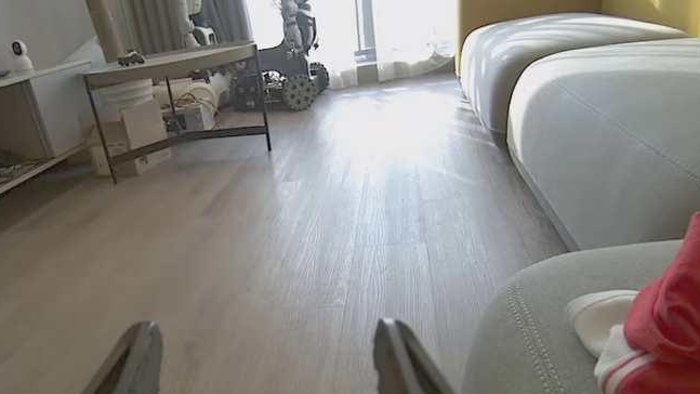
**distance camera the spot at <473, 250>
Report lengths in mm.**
1305 millimeters

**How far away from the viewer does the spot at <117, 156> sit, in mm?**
2219 millimeters

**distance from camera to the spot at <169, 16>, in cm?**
350.4 centimeters

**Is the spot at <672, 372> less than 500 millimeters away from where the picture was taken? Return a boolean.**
true

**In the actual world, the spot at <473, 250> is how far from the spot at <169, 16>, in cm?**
295.4 centimeters

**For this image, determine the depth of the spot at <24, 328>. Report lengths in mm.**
1161 millimeters

